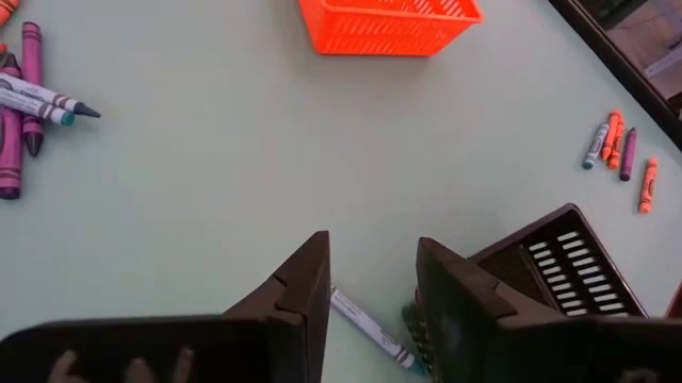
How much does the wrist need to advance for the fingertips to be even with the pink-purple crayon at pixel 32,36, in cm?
About 13.5cm.
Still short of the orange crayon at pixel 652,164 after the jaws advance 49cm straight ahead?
No.
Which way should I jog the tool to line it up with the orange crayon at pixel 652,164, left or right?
Right.
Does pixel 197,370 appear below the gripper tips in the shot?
Yes.
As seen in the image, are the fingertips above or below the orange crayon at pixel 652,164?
Below.
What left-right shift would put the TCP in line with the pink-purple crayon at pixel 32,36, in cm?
Left: 20.1cm.
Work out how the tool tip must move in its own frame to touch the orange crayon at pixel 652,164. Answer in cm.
Right: 34.3cm, down: 5.1cm, forward: 28.3cm.
